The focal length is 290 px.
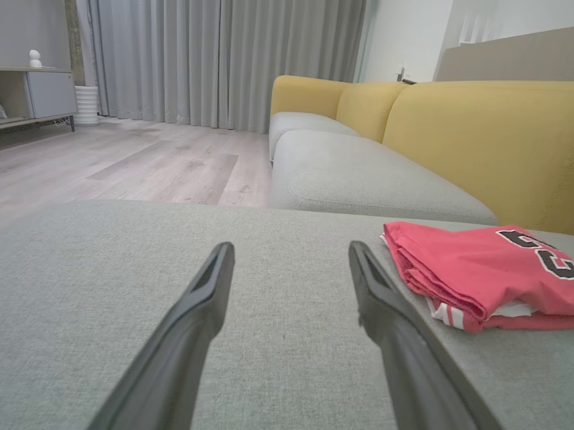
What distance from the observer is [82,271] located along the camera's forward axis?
27.4 cm

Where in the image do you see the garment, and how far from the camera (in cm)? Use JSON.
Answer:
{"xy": [493, 272], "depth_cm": 26.6}

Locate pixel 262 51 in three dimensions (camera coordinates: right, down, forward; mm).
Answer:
(-285, -1894, 3416)

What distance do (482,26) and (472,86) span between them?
968 mm

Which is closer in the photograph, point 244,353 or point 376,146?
point 244,353

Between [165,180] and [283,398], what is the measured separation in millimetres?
1675

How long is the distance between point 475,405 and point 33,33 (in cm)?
353.0

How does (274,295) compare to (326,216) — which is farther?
(326,216)

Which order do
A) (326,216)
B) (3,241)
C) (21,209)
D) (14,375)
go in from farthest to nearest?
(21,209), (326,216), (3,241), (14,375)

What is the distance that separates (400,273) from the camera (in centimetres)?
30.0

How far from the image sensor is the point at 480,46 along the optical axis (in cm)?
139.5

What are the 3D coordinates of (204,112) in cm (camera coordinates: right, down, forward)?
(-101.7, -126.2, 363.7)

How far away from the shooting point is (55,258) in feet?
0.954

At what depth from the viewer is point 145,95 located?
3.525 metres

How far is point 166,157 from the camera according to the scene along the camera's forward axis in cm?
211.3

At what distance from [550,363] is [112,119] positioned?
13.642 feet

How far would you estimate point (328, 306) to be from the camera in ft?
0.841

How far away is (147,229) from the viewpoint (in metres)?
0.365
